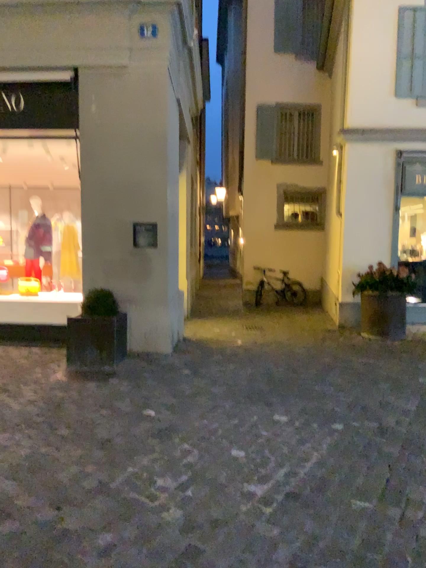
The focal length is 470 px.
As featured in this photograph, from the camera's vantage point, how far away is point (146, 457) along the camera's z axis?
274 cm

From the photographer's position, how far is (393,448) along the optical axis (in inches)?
117

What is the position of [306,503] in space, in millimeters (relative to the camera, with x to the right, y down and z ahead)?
(451, 1082, 2264)

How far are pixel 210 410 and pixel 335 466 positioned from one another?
45.5 inches

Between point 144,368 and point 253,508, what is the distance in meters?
2.71

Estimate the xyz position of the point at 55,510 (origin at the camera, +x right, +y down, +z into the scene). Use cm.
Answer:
(-73, 108, 220)

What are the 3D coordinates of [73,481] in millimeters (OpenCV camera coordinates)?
(-724, 1062, 2463)

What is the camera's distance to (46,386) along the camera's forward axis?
4082mm

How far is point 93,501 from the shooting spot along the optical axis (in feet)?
7.43

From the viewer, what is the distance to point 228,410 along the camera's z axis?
3604mm

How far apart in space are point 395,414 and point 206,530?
2102mm

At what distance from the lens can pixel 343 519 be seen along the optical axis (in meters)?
2.15

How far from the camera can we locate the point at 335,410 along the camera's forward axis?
12.1 ft

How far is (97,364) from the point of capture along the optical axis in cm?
477

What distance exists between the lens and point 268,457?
109 inches

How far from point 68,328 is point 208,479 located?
2.97 metres
